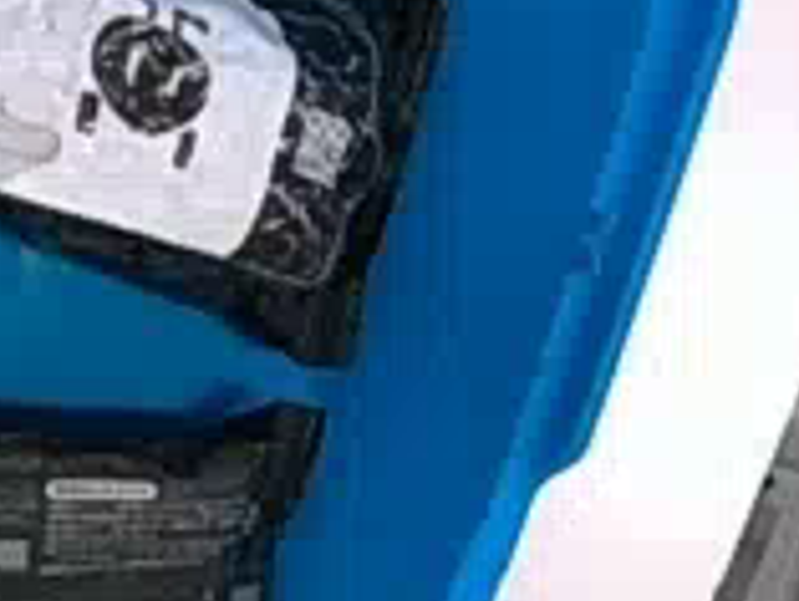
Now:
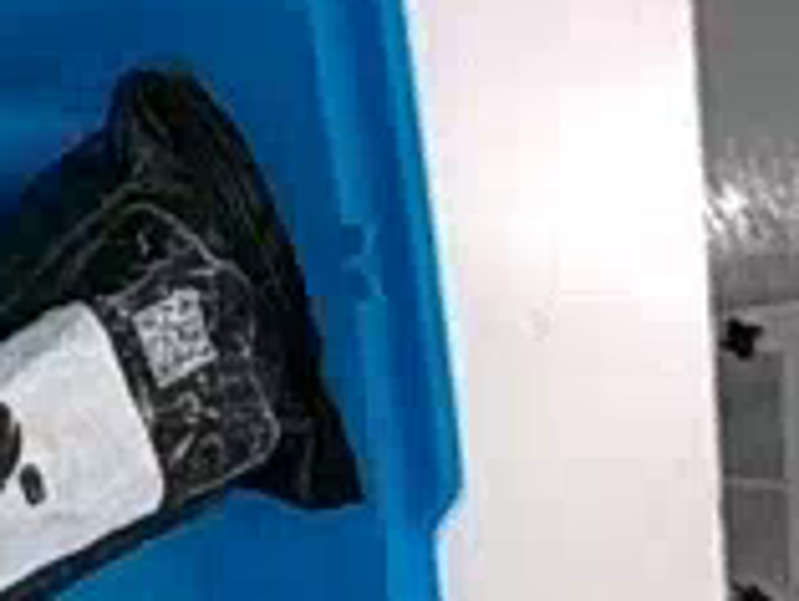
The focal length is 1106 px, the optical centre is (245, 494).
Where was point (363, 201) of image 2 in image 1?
[617, 198]
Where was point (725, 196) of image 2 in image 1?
hidden
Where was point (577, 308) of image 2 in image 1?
[687, 371]
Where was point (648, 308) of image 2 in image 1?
[740, 399]
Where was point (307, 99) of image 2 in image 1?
[612, 94]
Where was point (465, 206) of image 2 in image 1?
hidden
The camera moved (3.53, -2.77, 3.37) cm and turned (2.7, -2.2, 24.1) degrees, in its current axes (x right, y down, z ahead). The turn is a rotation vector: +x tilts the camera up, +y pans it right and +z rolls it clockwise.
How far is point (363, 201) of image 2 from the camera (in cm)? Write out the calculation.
Match in image 1: (617, 198)
Lens distortion: small
Corrected for the turn = (617, 198) rotated by (-2.7, 2.2, -24.1) degrees = (515, 115)
Parallax in x = 515 - 363 = 152 px
Pixels from centre = 515 - 245 = 270 px
Depth = (focal length * move right - pixels from centre * move ahead) / parallax = (1106 * 3.53 - 270 * 3.37) / 152 = (3904.18 - 909.9) / 152 = 2994.28 / 152 = 19.7 cm
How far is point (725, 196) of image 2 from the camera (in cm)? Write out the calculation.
Match in image 1: hidden, so can't triangulate
Estimated depth ~ 160.3 cm
